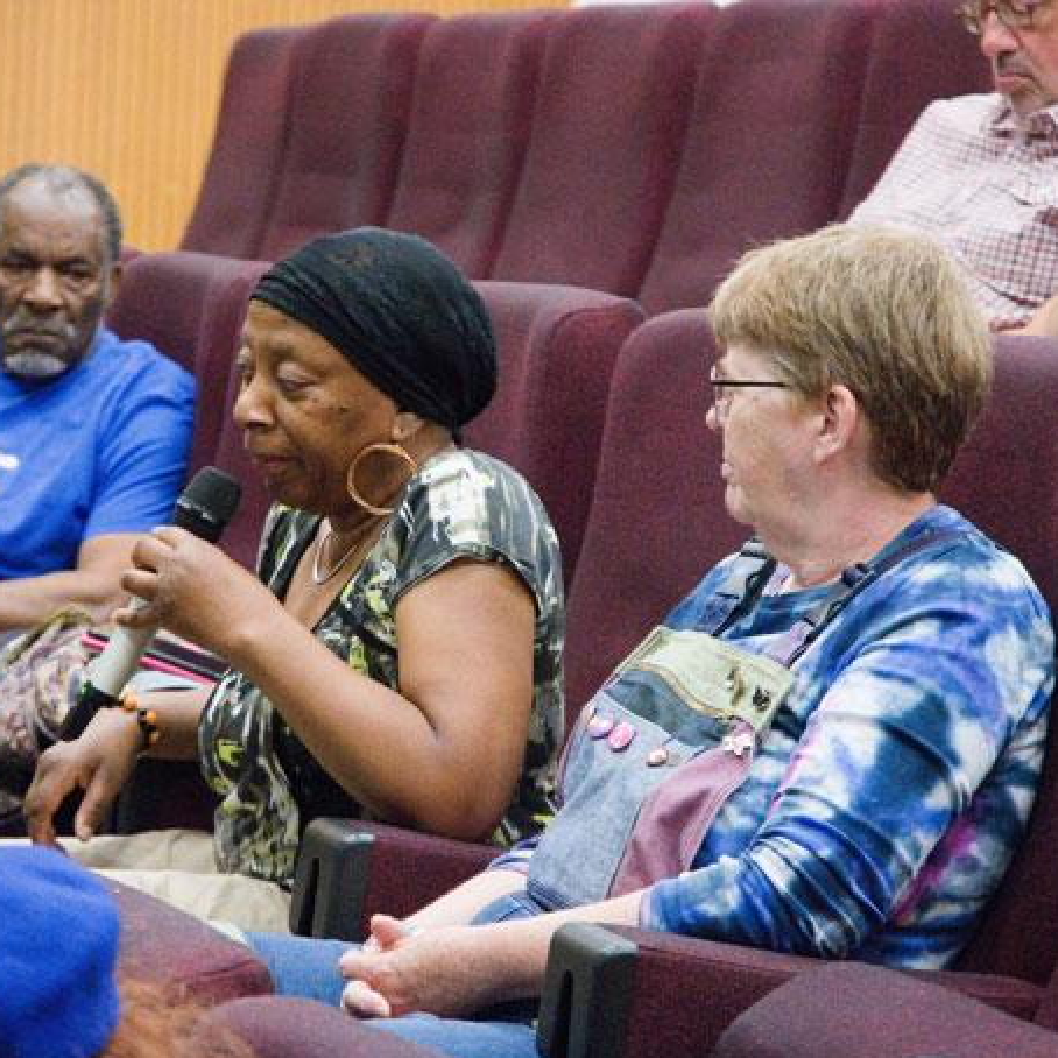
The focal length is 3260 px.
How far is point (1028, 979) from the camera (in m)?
2.486
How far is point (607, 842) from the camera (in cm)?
255.5
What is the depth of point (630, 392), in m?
3.124
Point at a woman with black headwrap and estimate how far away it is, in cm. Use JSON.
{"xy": [346, 600], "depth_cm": 289.5}
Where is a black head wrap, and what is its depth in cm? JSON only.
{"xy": [395, 318], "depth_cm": 292.2}
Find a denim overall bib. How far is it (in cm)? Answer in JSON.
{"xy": [674, 739], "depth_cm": 254.4}
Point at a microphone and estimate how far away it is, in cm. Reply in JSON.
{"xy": [131, 644], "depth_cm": 284.6}
